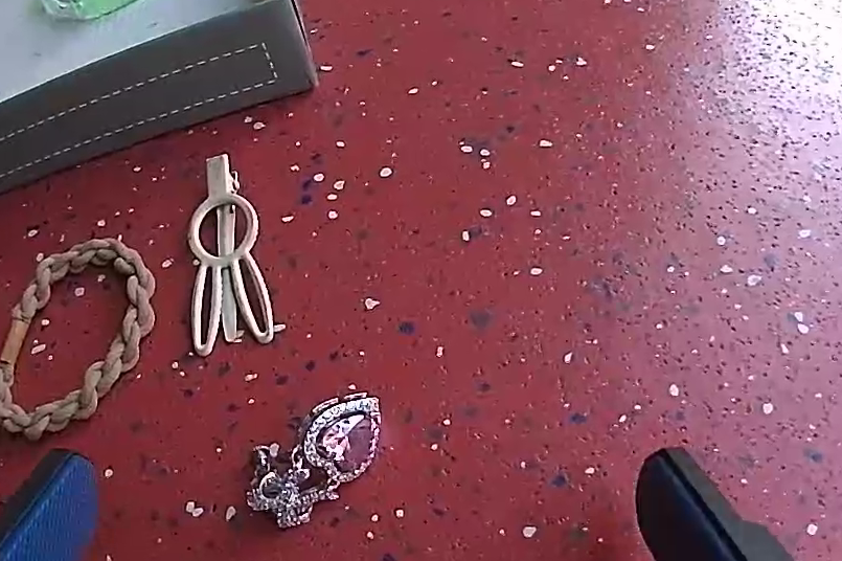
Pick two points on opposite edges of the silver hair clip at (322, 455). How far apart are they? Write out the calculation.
Real span ≈ 3.2 cm
Endpoints: (249, 505), (379, 418)
Span in the image = √((379 − 249)² + (505 − 418)²) = 156 px
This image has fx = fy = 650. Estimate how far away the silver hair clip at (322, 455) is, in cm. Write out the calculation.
Distance from the camera = focal length × real span / span in the image = 650 × 3.2 / 156 = 13.3 cm
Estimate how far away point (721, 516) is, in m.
0.081
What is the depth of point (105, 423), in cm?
15.0
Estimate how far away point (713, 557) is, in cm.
7.8
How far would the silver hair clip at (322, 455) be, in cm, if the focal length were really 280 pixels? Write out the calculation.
Distance from the camera = focal length × real span / span in the image = 280 × 3.2 / 156 = 5.7 cm
